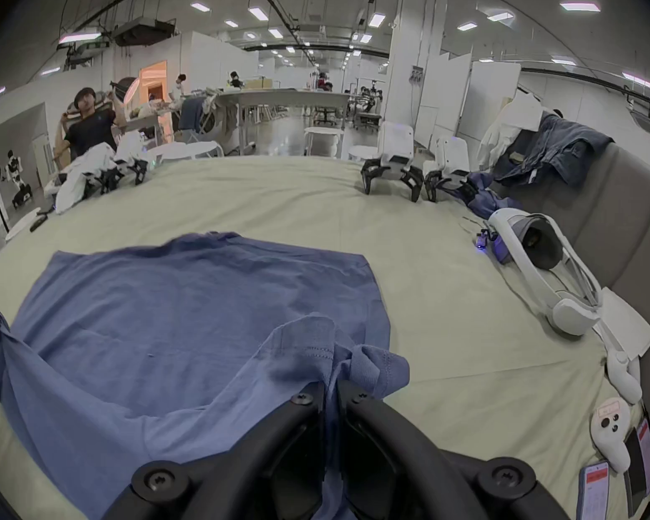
Which sits in front relative to the camera, the surface at (315, 297) or the surface at (384, 117)? The surface at (315, 297)
which of the surface at (417, 275) and the surface at (408, 208) does the camera see from farther away The surface at (408, 208)
How far from the camera would you say the surface at (476, 347) is? ~226mm
How far away from the viewer does the surface at (332, 248) sit? ~356mm
Depth to the surface at (312, 184), please. ~567mm
